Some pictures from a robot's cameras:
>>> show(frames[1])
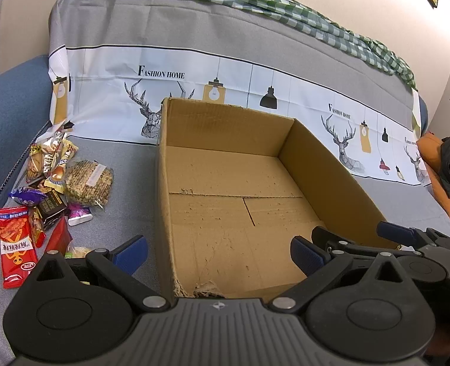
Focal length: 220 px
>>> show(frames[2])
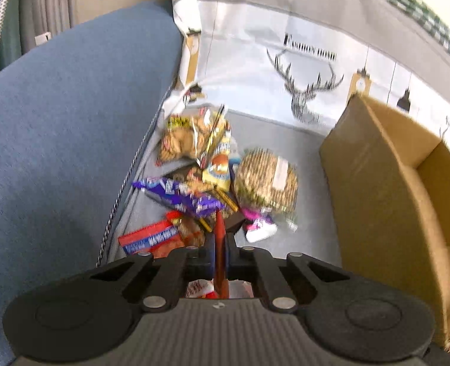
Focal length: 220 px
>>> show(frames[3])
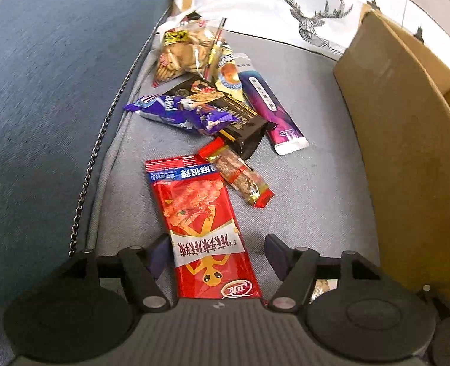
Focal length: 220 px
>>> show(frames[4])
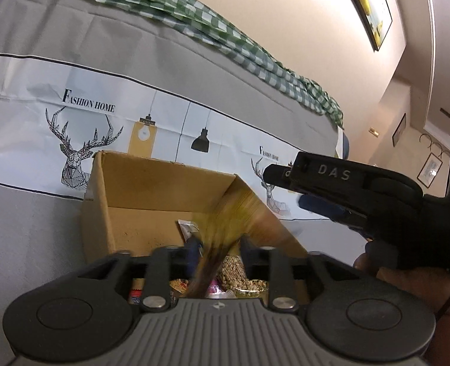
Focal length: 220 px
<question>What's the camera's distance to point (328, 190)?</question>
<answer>4.6 inches.</answer>
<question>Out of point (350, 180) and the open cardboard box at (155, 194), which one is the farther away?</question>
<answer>The open cardboard box at (155, 194).</answer>
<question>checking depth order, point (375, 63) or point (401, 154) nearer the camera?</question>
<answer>Point (375, 63).</answer>
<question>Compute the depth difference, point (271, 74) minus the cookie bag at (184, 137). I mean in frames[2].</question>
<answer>6.4 inches.</answer>
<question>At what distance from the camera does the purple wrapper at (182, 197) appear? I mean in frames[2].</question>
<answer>8.7 inches.</answer>
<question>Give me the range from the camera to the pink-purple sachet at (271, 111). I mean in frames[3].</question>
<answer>8.7 inches.</answer>
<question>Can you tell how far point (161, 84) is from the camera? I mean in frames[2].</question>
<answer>11.5 inches.</answer>
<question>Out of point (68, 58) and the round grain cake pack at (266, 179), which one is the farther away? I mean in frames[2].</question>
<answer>The round grain cake pack at (266, 179).</answer>
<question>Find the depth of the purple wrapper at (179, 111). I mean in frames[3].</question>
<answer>7.2 inches.</answer>
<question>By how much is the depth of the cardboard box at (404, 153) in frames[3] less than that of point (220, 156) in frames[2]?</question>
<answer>4.6 inches.</answer>
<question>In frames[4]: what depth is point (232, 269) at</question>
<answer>12.9 inches.</answer>
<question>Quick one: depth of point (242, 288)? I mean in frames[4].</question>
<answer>11.9 inches.</answer>
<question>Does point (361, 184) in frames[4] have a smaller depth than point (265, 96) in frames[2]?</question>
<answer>Yep.</answer>
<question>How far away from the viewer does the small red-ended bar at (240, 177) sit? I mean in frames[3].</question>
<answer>7.2 inches.</answer>
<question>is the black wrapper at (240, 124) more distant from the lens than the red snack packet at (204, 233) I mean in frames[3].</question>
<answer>Yep.</answer>
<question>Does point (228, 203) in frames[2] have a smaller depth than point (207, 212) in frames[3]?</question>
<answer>Nope.</answer>
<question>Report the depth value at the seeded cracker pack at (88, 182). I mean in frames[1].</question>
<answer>11.4 inches.</answer>
